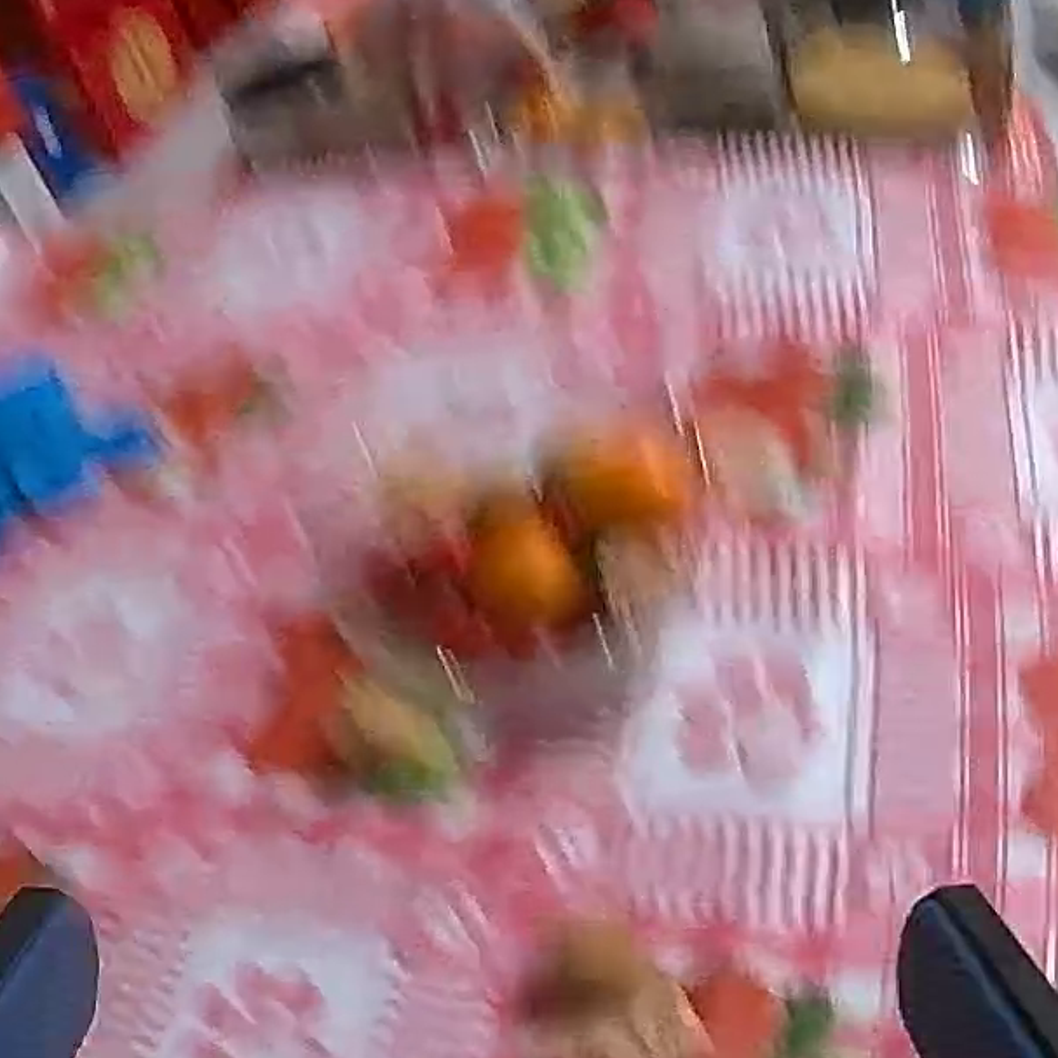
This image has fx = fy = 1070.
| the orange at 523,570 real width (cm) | 3.5 |
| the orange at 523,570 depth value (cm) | 32.9 |
